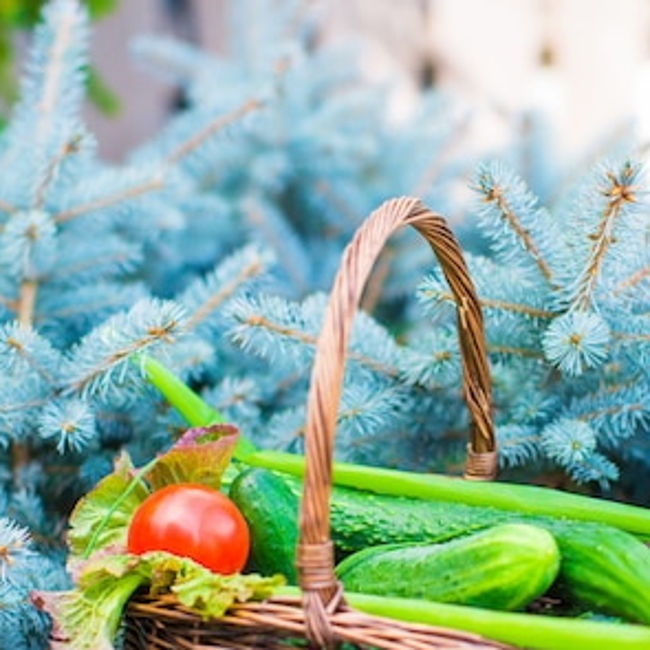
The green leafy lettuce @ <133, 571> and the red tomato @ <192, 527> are 42 mm apart.
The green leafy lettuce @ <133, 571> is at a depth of 905 mm.
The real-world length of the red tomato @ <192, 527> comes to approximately 67 mm.
